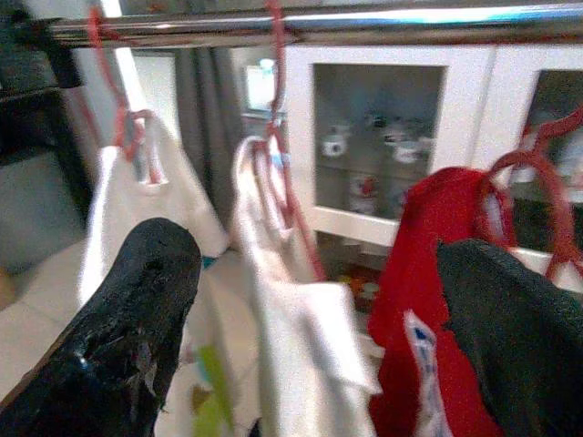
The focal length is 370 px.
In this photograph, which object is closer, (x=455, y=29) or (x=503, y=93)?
(x=455, y=29)

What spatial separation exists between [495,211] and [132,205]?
299 mm

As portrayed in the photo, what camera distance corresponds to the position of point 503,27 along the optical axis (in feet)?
0.57

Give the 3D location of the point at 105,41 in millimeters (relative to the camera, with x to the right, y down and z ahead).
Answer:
(-141, -133, 280)

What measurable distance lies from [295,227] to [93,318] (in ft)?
1.01

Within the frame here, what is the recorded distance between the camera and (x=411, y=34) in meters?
0.19

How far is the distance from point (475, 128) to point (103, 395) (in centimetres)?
68.8

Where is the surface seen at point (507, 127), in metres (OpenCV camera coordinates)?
(0.355, -0.148, 0.606)

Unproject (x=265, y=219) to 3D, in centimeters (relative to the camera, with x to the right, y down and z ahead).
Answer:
(-2.3, 0.3, 33.2)

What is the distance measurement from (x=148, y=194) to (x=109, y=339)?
33.3 cm

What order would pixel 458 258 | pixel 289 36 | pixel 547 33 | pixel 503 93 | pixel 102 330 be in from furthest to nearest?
1. pixel 503 93
2. pixel 289 36
3. pixel 547 33
4. pixel 458 258
5. pixel 102 330

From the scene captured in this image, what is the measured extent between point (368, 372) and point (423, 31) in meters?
0.18

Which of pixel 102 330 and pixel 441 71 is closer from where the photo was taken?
pixel 102 330

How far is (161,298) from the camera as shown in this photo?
75 mm

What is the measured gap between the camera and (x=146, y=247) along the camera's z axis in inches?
3.14

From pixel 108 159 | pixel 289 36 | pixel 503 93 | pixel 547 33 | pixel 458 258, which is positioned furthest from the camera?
pixel 503 93

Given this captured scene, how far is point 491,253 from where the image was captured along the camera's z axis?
0.279 ft

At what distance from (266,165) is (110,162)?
5.33 inches

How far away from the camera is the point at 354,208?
0.88m

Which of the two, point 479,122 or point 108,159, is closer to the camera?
point 108,159

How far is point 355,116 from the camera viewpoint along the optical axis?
2.647 feet

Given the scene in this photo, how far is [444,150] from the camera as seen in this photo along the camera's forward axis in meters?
0.68

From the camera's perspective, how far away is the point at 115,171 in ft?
1.04
